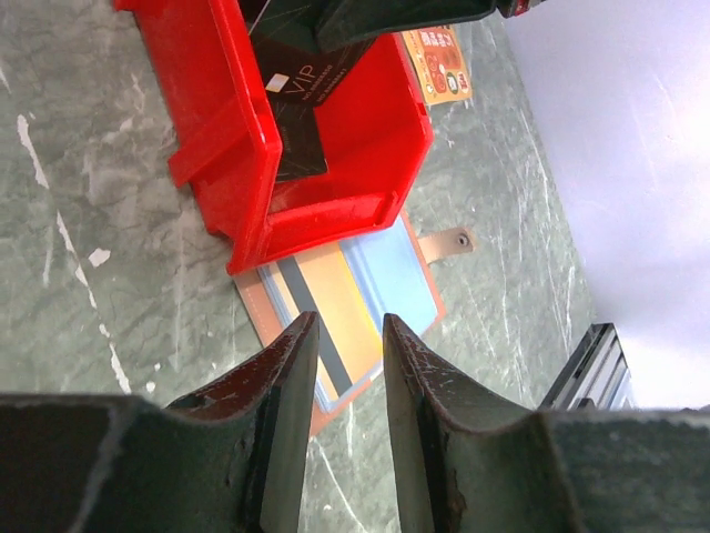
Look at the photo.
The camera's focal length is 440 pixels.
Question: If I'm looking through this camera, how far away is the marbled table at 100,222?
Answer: It's about 18.8 centimetres away.

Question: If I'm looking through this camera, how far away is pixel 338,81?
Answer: It's about 24.6 centimetres away.

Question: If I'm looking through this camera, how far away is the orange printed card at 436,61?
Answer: It's about 40.8 centimetres away.

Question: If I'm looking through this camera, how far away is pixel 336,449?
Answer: It's about 25.2 centimetres away.

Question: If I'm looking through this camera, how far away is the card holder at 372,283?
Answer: It's about 28.4 centimetres away.

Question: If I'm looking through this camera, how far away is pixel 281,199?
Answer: It's about 25.9 centimetres away.

